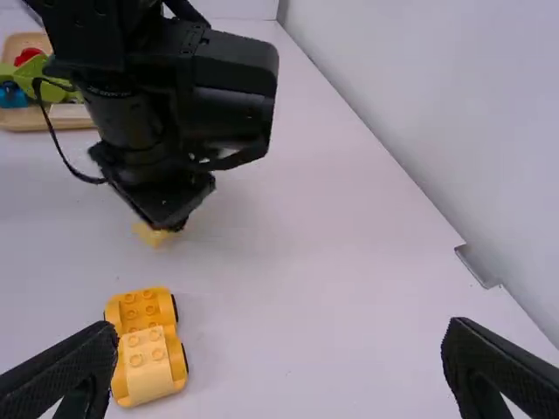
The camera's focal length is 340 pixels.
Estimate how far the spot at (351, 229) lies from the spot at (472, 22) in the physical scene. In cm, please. 31.5 cm
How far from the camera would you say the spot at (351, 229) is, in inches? 17.7 in
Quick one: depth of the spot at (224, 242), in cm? 39.7 cm
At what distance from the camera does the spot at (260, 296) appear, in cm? 36.2 cm
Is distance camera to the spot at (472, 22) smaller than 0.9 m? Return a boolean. true
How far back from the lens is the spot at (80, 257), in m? 0.349 m
